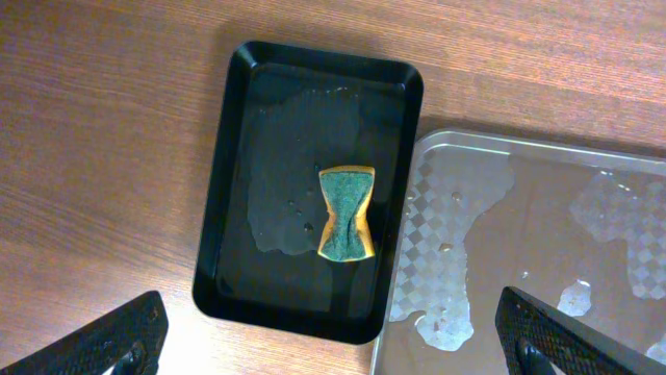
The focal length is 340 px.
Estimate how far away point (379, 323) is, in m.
0.330
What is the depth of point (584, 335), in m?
0.066
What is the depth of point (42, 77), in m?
0.376
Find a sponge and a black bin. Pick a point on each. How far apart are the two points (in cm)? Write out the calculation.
Sponge: pixel (346, 213), depth ≈ 33.0 cm
Black bin: pixel (224, 209), depth ≈ 35.7 cm
Gap across the image ≈ 12.8 cm
Depth gap = 35.7 - 33.0 = 2.7 cm
Straight-line distance = sqrt(gap across the image^2 + depth gap^2) = sqrt(12.8^2 + 2.7^2) = 13.1 cm
